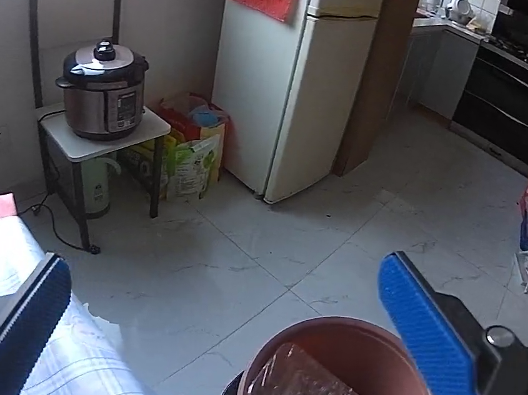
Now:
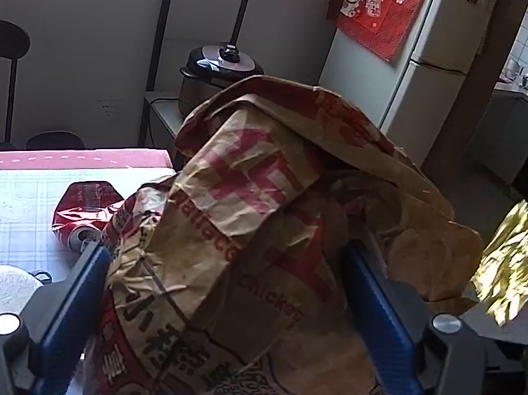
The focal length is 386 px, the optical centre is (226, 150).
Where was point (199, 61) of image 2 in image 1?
[73, 68]
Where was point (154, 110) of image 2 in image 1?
[44, 128]
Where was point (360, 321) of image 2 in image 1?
on the gripper
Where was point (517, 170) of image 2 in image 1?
[455, 103]
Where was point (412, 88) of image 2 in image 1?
[316, 44]
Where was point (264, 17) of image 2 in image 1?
[143, 1]
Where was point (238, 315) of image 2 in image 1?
moved
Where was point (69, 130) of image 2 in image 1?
out of view
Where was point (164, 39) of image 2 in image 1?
[40, 50]
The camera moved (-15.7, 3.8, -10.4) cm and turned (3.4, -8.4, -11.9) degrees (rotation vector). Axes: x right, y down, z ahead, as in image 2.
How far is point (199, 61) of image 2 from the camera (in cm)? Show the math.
In image 1: (73, 68)
Lens distortion: too large to triangulate
Depth by eye ~ 124.6 cm
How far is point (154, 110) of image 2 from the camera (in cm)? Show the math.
In image 1: (44, 128)
Lens distortion: too large to triangulate
Depth by eye ~ 141.6 cm
